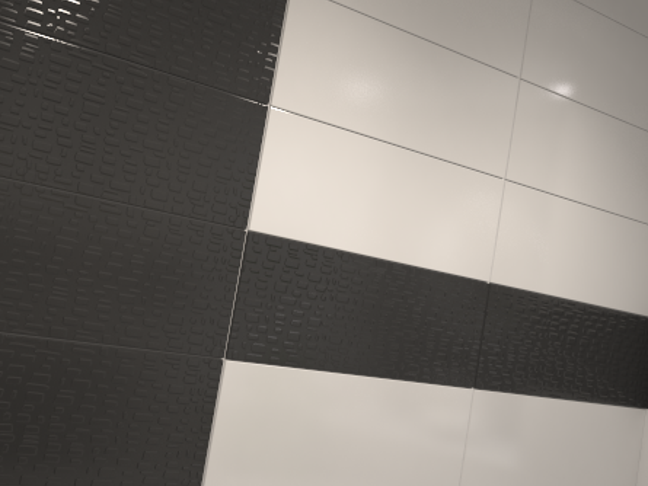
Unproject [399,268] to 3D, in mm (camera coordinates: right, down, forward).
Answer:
(186, 60, 3203)

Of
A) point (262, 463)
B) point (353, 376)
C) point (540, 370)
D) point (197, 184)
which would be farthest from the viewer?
point (540, 370)

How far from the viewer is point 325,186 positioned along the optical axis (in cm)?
299

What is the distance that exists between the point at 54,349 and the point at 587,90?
1.90 meters

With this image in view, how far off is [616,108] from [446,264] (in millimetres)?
893

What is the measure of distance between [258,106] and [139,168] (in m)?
0.35

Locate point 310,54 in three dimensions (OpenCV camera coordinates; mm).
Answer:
(-30, -429, 2915)

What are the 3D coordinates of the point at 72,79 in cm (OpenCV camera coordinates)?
(-49, -31, 246)

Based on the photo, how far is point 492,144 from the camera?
3434 mm

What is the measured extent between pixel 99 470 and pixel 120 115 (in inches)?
27.7

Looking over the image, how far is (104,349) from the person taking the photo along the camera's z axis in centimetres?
258

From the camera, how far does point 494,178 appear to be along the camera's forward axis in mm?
3450

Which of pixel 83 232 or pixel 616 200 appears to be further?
pixel 616 200

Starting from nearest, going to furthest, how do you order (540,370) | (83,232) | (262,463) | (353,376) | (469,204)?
1. (83,232)
2. (262,463)
3. (353,376)
4. (469,204)
5. (540,370)

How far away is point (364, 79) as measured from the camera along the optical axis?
3.05 m

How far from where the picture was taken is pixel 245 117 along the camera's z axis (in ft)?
9.15

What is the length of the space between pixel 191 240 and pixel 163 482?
499mm

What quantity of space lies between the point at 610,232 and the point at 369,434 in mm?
1142

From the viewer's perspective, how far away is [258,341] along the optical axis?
288cm

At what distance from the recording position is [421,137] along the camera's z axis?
322 centimetres

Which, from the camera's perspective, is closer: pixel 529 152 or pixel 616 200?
pixel 529 152

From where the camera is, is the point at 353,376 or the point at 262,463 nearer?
the point at 262,463

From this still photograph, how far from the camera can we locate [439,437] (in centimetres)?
337
